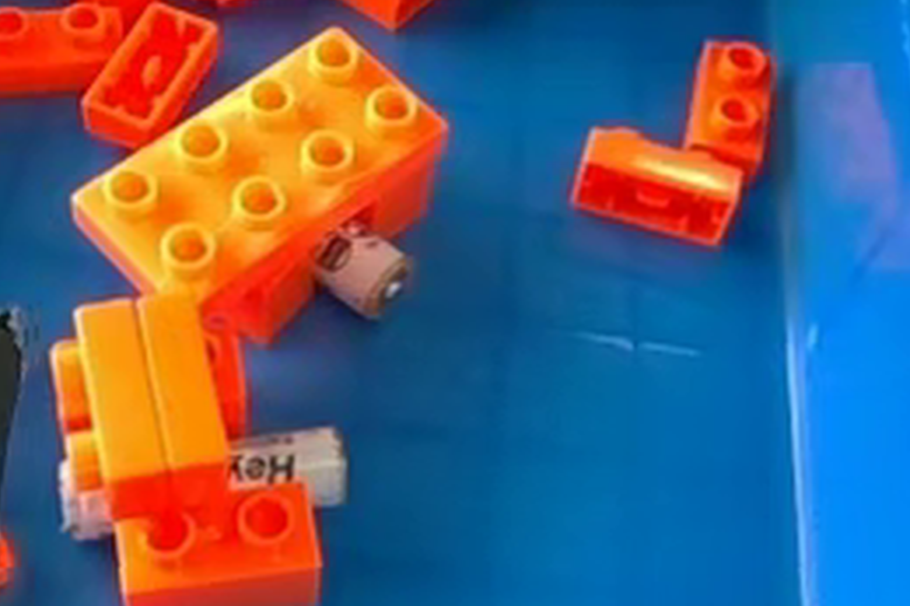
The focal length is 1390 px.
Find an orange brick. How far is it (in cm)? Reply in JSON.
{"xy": [243, 558], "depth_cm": 21.1}
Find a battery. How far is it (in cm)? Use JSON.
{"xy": [358, 267], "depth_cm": 24.6}
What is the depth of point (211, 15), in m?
0.289
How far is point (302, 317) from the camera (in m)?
0.255
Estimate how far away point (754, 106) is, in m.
0.272
